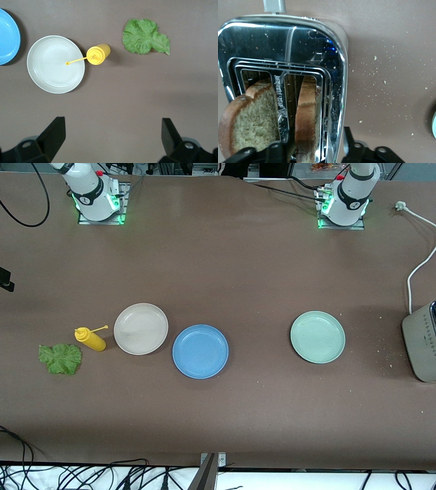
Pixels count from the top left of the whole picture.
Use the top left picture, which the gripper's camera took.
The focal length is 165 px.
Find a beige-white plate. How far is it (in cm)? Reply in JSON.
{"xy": [56, 64], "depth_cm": 56.6}
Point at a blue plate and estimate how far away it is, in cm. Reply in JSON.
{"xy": [1, 35], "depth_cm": 55.1}
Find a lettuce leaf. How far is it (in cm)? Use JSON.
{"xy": [144, 36], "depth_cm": 53.1}
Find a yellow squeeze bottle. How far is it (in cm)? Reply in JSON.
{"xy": [98, 54], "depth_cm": 40.6}
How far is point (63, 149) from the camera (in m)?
0.628
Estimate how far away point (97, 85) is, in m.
0.579
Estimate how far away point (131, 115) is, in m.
0.591
